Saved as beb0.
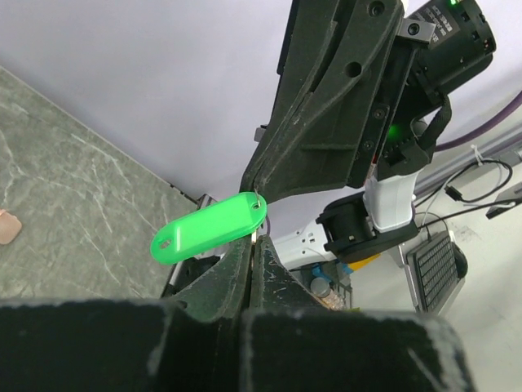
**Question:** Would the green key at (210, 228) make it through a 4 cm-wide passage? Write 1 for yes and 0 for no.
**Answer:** 1

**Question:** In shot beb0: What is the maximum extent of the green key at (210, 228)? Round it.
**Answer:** 5 cm

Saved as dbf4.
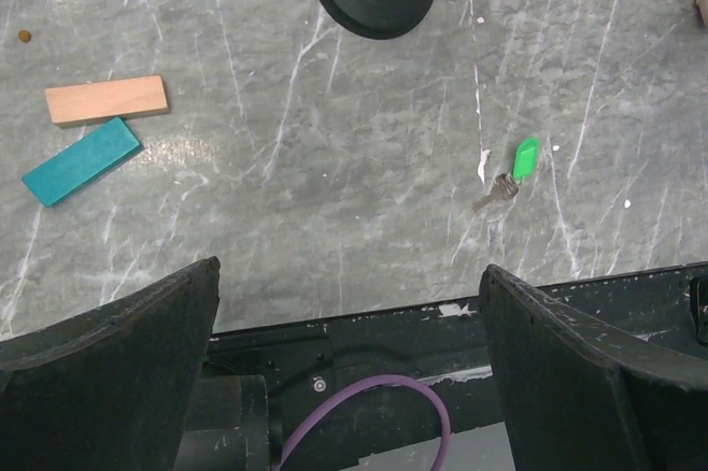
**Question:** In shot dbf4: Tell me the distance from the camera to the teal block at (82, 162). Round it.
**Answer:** 32 cm

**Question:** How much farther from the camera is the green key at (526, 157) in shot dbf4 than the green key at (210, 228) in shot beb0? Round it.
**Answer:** 29 cm

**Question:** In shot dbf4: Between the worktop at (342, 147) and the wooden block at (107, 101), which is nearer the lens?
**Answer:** the wooden block

